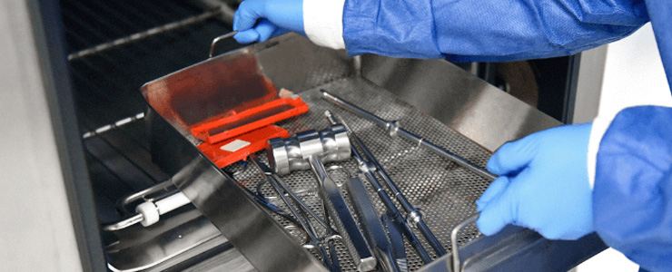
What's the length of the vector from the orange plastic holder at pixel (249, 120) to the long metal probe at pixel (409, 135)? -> 0.191 metres.
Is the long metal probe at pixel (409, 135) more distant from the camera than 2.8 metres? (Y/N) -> N.
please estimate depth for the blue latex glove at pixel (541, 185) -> 0.928 metres.
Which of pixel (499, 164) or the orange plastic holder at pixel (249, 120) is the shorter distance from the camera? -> Pixel (499, 164).
